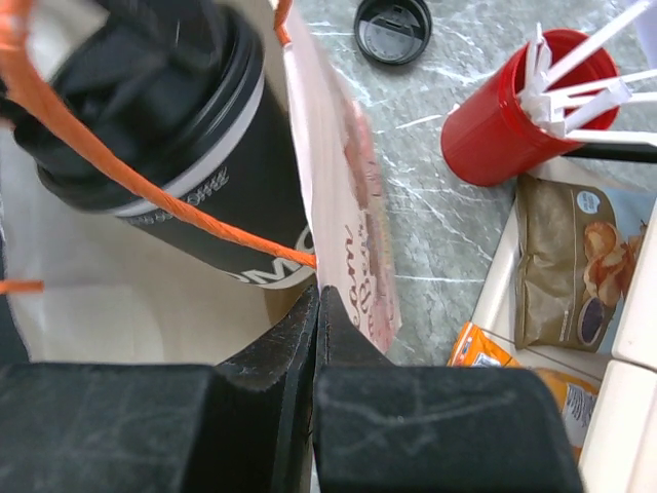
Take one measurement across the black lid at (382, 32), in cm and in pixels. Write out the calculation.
True size ≈ 8.9 cm
Endpoints: (355, 32), (430, 32)
Size in pixels = 430 - 355 = 75 px
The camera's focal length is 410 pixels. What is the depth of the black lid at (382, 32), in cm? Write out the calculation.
Depth = focal length × true size / size in pixels = 410 × 8.9 / 75 = 48.7 cm
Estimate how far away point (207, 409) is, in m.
0.033
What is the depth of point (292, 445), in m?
0.062
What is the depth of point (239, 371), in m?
0.073
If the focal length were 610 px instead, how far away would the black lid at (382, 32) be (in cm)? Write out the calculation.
Depth = focal length × true size / size in pixels = 610 × 8.9 / 75 = 72.4 cm
